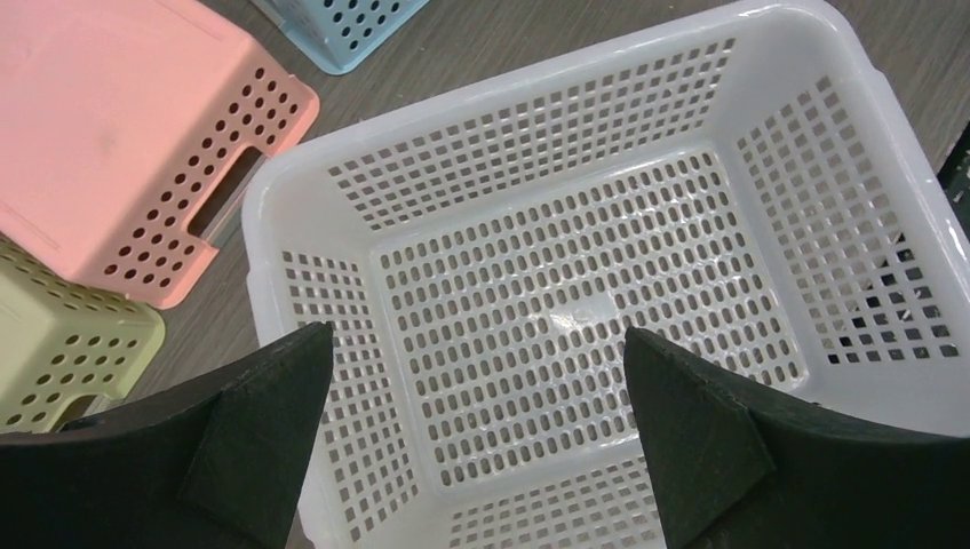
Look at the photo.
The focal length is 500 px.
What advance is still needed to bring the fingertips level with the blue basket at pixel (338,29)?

0.288 m

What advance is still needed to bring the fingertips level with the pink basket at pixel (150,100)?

0.204 m

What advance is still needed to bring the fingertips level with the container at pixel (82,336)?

0.091 m

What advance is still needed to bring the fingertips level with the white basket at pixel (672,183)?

0.198 m

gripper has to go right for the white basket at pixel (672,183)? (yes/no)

yes

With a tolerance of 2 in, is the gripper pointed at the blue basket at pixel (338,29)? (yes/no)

no

